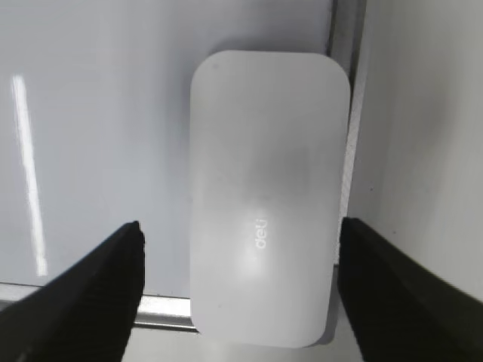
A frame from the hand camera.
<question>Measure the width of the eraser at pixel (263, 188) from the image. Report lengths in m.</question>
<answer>0.061 m</answer>
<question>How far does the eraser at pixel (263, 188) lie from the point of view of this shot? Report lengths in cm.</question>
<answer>14.9 cm</answer>
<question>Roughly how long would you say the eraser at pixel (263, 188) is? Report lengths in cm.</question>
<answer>12.5 cm</answer>
